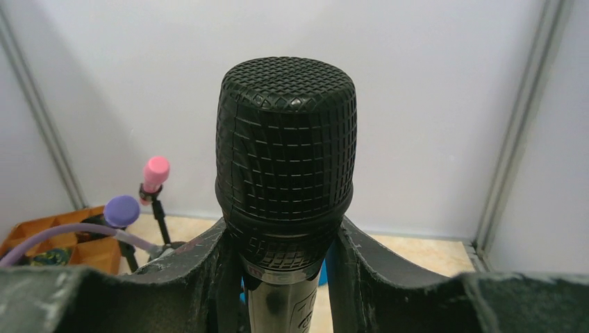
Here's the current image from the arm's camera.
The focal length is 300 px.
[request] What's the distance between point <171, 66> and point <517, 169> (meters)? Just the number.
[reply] 0.827
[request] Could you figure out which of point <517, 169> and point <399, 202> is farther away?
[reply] point <399, 202>
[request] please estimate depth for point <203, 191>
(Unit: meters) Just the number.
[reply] 0.878
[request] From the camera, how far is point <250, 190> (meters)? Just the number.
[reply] 0.086
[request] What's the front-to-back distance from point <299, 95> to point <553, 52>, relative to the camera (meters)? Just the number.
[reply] 0.475
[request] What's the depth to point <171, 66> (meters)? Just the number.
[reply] 0.730
